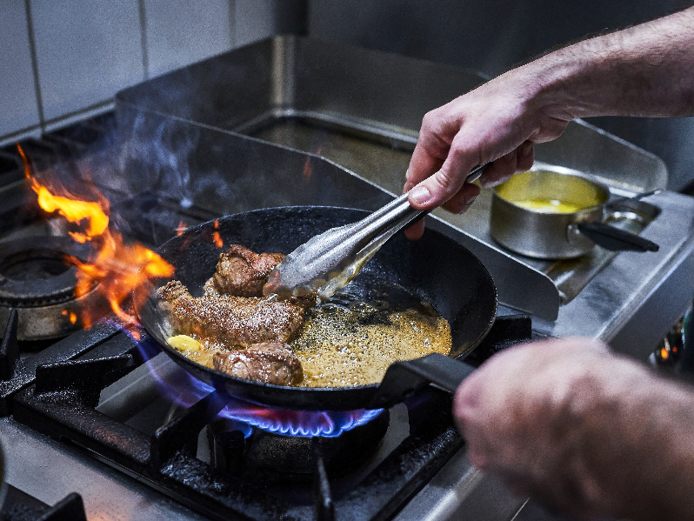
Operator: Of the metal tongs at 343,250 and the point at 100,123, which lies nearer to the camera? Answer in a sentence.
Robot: Pretty sure it's the metal tongs at 343,250.
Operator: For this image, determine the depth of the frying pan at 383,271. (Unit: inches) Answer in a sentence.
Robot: The depth is 37.6 in.
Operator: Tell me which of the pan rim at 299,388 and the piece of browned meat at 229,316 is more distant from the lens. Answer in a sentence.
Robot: It's the piece of browned meat.
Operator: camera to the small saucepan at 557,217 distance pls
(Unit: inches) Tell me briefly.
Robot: Looks like 39.0 in.
